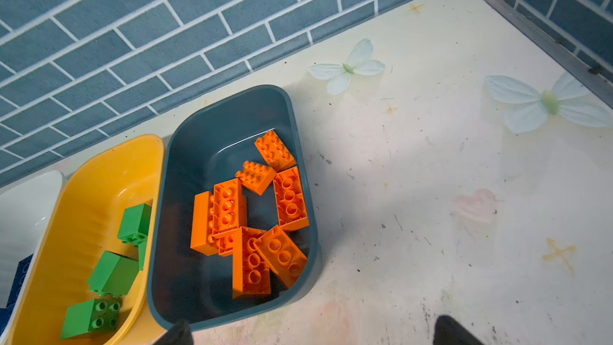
For the fingertips to be even with the orange brick at column 276, row 247, the arm must advance 0.140 metres.
The gap from the gripper tips to the green brick at column 92, row 317 is around 0.304 metres.
Ignoring sideways offset, the yellow tub at column 116, row 182 is ahead of the fingertips along the approach axis by 0.279 metres.
